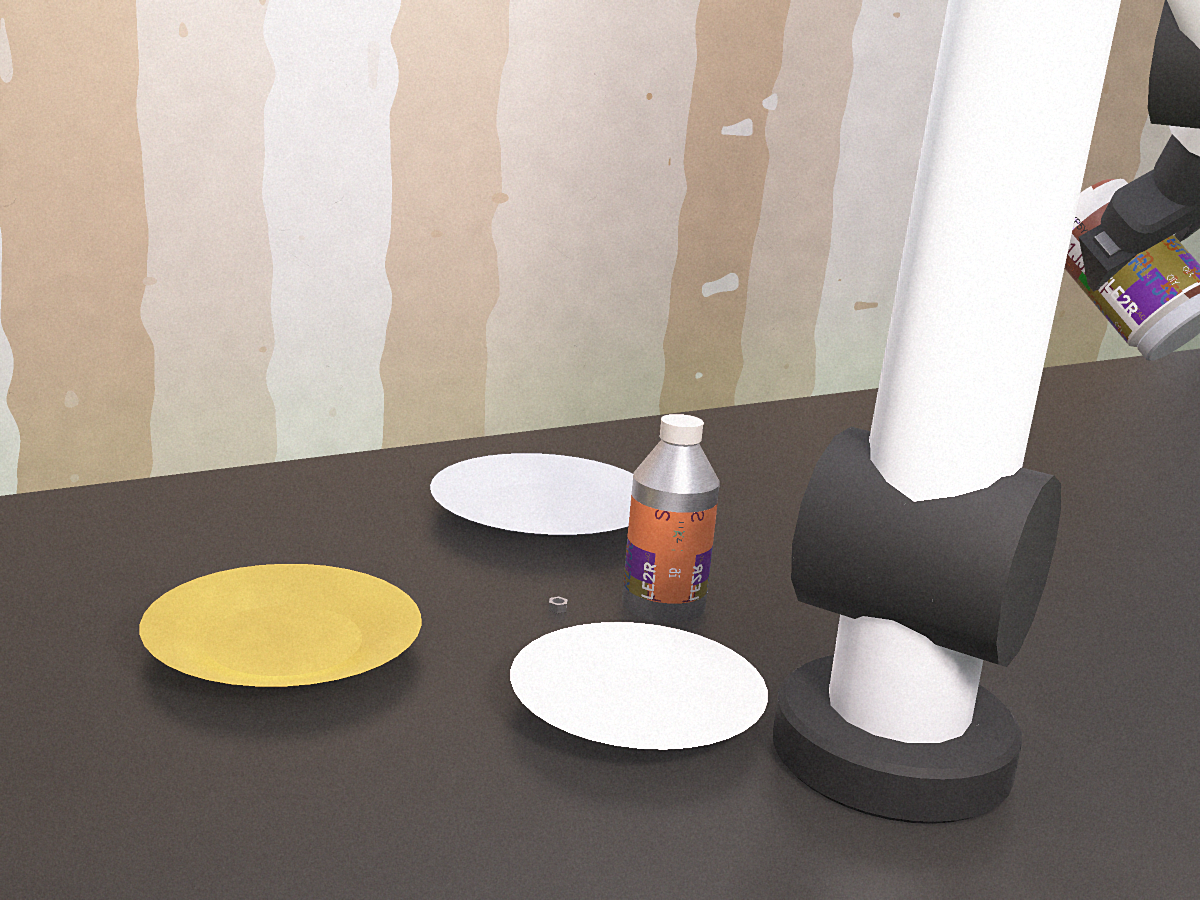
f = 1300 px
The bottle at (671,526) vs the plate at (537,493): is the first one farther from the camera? No.
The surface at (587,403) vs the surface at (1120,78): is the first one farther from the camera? No.
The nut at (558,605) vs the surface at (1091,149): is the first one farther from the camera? No.
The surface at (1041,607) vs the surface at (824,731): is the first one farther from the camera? Yes.
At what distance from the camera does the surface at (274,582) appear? 91.9 cm.
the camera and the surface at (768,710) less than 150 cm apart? Yes.
